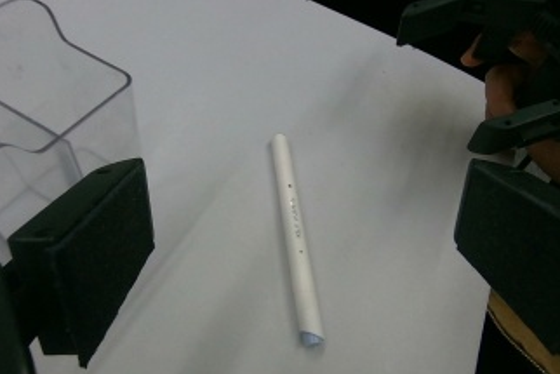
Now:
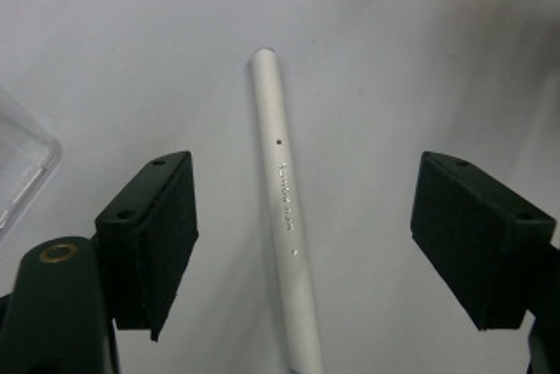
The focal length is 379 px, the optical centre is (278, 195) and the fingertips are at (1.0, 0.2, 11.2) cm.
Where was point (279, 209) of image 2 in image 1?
[289, 224]
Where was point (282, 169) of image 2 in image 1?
[292, 201]
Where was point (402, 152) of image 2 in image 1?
[371, 201]
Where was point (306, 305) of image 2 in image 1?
[309, 285]
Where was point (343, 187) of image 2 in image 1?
[333, 219]
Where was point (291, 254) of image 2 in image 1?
[299, 253]
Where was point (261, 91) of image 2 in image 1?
[277, 157]
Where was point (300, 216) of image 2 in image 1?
[304, 232]
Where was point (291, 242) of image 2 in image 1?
[299, 245]
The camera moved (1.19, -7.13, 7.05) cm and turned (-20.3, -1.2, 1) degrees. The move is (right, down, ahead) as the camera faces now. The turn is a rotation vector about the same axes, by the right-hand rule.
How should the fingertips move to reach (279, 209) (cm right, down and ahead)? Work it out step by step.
In image 1: (289, 224)
Lens distortion: small
Corrected for the turn = (289, 224) rotated by (20.3, 1.2, -1) degrees = (297, 87)
Parallax in y = 87 - 209 = -122 px
Pixels from centre = 87 - 195 = -108 px
Depth = (focal length * move down - pixels from centre * move ahead) / parallax = (379 * (-7.13) - (-108) * 7.05) / (-122) = (-2702.27 - (-761.4)) / (-122) = -1940.87 / (-122) = 15.9 cm
Right of the camera = (x - centre x) * depth / focal length = (279 - 278) * 15.9 / 379 = 0.0 cm
Down from the camera = (y - centre y) * depth / focal length = (209 - 195) * 15.9 / 379 = 0.6 cm
Offset = (right, down, depth) - fingertips = (0.0, 0.6, 15.9) - (1.0, 0.2, 11.2) = (-1.0, 0.4, 4.7) cm
Is that point where the fingertips would close? no
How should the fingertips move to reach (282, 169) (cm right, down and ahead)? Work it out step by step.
In image 1: (292, 201)
Lens distortion: small
Corrected for the turn = (292, 201) rotated by (20.3, 1.2, -1) degrees = (300, 61)
Parallax in y = 61 - 169 = -108 px
Pixels from centre = 61 - 195 = -134 px
Depth = (focal length * move down - pixels from centre * move ahead) / parallax = (379 * (-7.13) - (-134) * 7.05) / (-108) = (-2702.27 - (-944.7)) / (-108) = -1757.57 / (-108) = 16.3 cm
Right of the camera = (x - centre x) * depth / focal length = (282 - 278) * 16.3 / 379 = 0.2 cm
Down from the camera = (y - centre y) * depth / focal length = (169 - 195) * 16.3 / 379 = -1.1 cm
Offset = (right, down, depth) - fingertips = (0.2, -1.1, 16.3) - (1.0, 0.2, 11.2) = (-0.8, -1.3, 5.1) cm
Is that point where the fingertips would close? no
